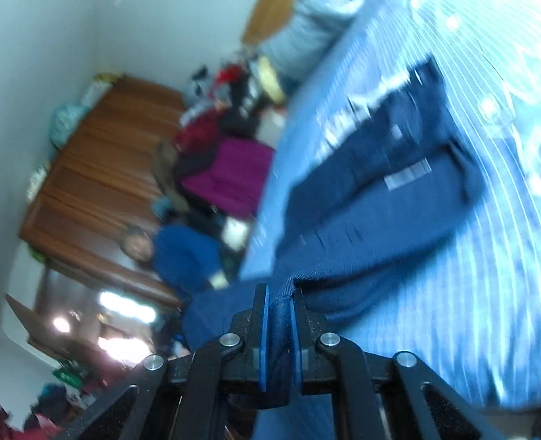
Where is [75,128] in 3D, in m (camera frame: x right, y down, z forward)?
(-1.802, -0.869, 1.654)

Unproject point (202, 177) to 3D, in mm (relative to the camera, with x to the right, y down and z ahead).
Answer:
(-379, -239, 1349)

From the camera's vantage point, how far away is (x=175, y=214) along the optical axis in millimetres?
1491

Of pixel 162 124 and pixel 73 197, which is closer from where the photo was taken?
pixel 73 197

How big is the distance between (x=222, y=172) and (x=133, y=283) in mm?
1005

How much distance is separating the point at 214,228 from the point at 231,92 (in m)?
1.018

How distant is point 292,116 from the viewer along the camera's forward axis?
1151 mm

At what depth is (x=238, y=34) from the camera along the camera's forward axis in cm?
152.1

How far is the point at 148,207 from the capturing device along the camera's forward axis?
1.699m

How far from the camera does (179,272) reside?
1.347 metres

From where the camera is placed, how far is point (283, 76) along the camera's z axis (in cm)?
129.2

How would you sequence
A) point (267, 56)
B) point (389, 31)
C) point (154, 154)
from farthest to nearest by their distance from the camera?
point (154, 154), point (267, 56), point (389, 31)

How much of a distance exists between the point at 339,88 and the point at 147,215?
155.8 cm

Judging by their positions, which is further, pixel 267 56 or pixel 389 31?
pixel 267 56

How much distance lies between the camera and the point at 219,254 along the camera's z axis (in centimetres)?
132.3

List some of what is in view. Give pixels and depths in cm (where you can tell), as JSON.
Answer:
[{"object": "small dark navy garment", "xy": [379, 185]}, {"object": "blue checked bed cover", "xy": [500, 241]}, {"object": "seated person", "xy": [173, 249], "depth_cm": 132.8}, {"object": "wooden wardrobe", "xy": [89, 185], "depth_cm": 159.1}]

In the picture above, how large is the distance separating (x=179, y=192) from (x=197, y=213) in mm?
164

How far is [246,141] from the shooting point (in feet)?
5.051
